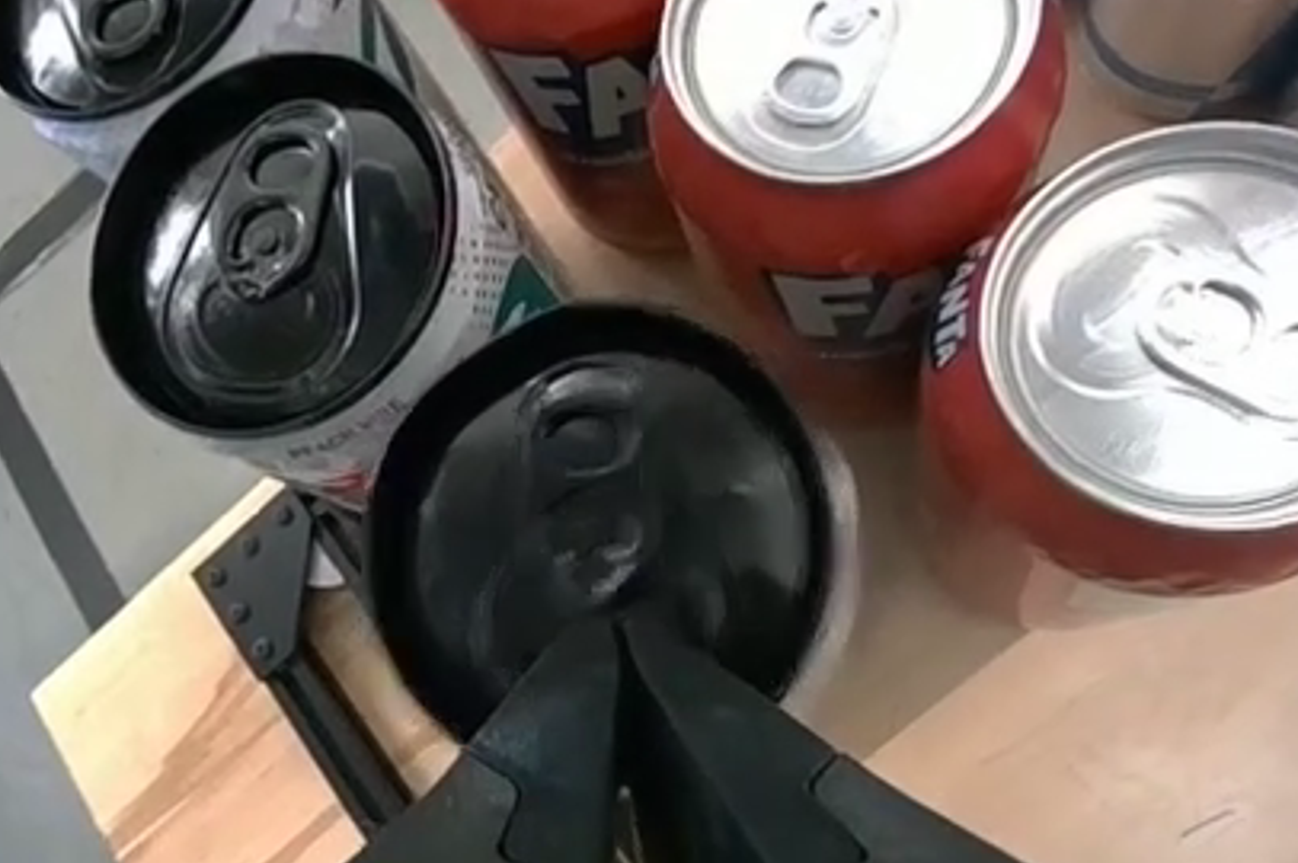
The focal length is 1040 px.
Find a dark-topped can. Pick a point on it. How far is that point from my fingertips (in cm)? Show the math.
Where the fingertips would meet: pixel (619, 666), depth ≈ 11.0 cm
Dark-topped can: pixel (596, 525), depth ≈ 11.5 cm
Forward = object depth - fingertip depth = 11.5 - 11.0 = 0.5 cm
Right of the fingertips ≈ -0.2 cm
Down from the fingertips ≈ -1.5 cm
Straight-line distance = √(forward² + right² + down²) = √(0.5² + (-0.2)² + (-1.5)²) = 1.6 cm
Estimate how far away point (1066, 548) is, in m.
0.14
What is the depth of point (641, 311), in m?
0.12
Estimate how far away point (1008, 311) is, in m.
0.14
